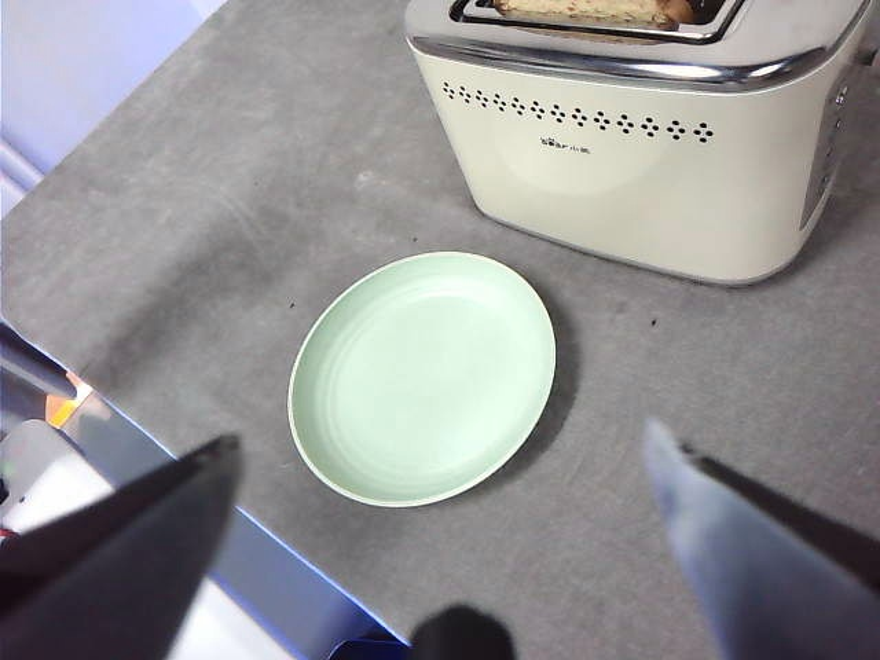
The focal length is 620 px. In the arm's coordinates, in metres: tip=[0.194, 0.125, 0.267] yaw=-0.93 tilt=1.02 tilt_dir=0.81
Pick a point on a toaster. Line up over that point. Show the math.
Toaster: at (674, 150)
Going straight down, the gripper lands at: (575, 648)
Error right in the picture ≈ 0.090 m
Error up in the picture ≈ 0.211 m
Picture right, in the arm's axes = (cos(yaw), sin(yaw)) = (cos(-0.93), sin(-0.93)) = (0.598, -0.802)
Picture up, in the arm's axes = (-sin(yaw), cos(yaw)) = (0.802, 0.598)
Move = error right × picture right + error up × picture up = 0.090 × (0.598, -0.802) + 0.211 × (0.802, 0.598) = (0.223, 0.054) m
Target = tip + move = (0.194, 0.125) + (0.223, 0.054) = (0.417, 0.179) m
Distance to move = √(0.223² + 0.054²) = 0.229 m
Lined up before the move (within 0.02 m)? 0.229 ≥ 0.02, so no
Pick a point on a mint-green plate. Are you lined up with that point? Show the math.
Mint-green plate: at (422, 374)
Going straight down, the gripper lands at: (575, 648)
Error right in the picture ≈ -0.089 m
Error up in the picture ≈ 0.181 m
Picture right, in the arm's axes = (cos(yaw), sin(yaw)) = (cos(-0.93), sin(-0.93)) = (0.598, -0.802)
Picture up, in the arm's axes = (-sin(yaw), cos(yaw)) = (0.802, 0.598)
Move = error right × picture right + error up × picture up = -0.089 × (0.598, -0.802) + 0.181 × (0.802, 0.598) = (0.092, 0.180) m
Target = tip + move = (0.194, 0.125) + (0.092, 0.180) = (0.286, 0.305) m
Distance to move = √(0.092² + 0.180²) = 0.202 m
Lined up (within 0.02 m)? 0.202 ≥ 0.02, so no
